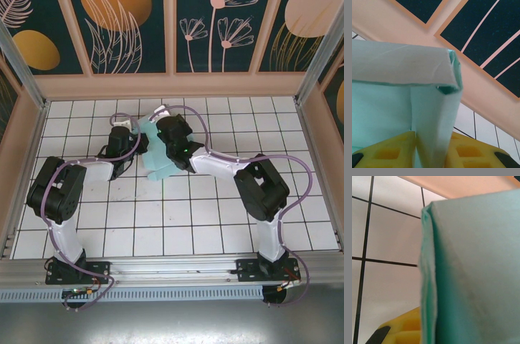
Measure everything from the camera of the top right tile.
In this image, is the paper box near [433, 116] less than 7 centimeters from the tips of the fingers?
Yes

